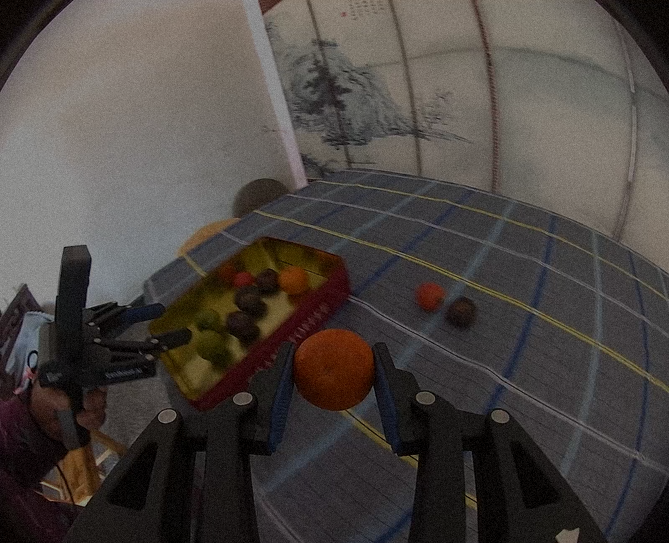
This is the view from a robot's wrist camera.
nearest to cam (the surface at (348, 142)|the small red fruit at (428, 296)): small red fruit at (428, 296)
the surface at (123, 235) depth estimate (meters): 1.239
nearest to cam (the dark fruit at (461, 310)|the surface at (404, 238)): dark fruit at (461, 310)
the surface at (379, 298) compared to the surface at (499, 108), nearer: surface at (379, 298)
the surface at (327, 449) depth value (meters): 0.186
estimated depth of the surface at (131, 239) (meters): 1.286
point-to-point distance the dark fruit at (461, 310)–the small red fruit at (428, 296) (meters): 0.040
